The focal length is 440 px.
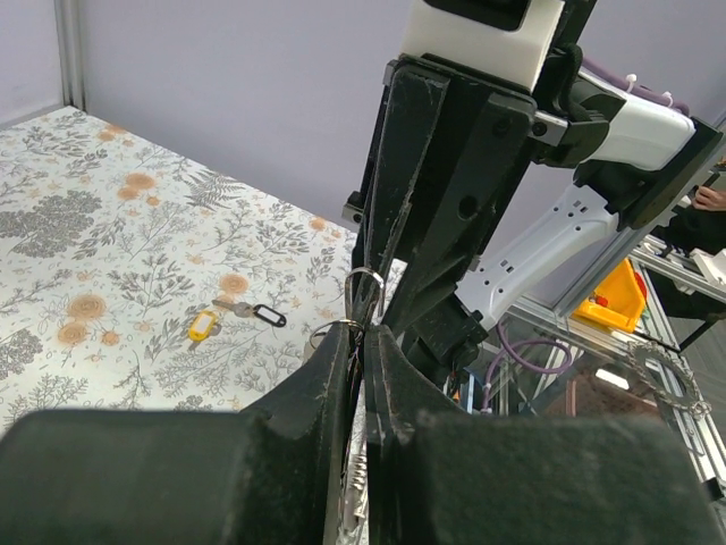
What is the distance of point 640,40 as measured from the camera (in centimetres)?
59.7

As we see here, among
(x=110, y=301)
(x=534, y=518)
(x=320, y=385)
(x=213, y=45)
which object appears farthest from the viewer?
(x=213, y=45)

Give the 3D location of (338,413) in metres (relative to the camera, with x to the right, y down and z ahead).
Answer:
(-0.005, 0.023, 0.075)

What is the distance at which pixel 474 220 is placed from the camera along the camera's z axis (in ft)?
0.676

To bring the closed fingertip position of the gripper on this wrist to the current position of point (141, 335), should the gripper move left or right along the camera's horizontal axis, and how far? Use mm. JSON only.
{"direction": "left", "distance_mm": 263}

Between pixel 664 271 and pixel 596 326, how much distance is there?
48.1 cm

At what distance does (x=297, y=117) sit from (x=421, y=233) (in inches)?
26.14

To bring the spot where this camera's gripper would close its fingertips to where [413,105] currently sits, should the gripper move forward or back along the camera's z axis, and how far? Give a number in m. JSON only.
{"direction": "forward", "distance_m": 0.022}

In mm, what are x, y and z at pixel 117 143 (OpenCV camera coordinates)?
(-440, -239, 775)

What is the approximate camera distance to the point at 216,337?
21.83 inches

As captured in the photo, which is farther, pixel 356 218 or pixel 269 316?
pixel 269 316

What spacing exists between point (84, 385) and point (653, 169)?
631 millimetres

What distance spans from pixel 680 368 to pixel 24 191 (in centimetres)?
117.9

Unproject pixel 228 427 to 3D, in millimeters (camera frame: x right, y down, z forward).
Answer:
(-10, 11, 32)

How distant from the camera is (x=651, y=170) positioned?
1.467 ft

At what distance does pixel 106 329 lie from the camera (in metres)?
0.511

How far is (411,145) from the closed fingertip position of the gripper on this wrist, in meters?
0.080

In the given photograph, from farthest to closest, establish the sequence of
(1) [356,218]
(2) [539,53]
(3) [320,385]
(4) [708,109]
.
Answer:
(4) [708,109]
(1) [356,218]
(2) [539,53]
(3) [320,385]

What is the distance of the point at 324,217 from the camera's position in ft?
2.880

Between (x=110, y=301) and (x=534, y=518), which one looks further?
(x=110, y=301)

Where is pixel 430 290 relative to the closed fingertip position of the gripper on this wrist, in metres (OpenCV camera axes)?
(0.035, -0.013, 0.067)

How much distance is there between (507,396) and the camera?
65.0 cm

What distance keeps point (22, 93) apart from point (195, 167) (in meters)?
0.304

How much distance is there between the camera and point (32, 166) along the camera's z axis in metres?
0.662

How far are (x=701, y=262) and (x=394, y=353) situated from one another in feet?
4.786

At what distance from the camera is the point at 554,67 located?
0.212 m
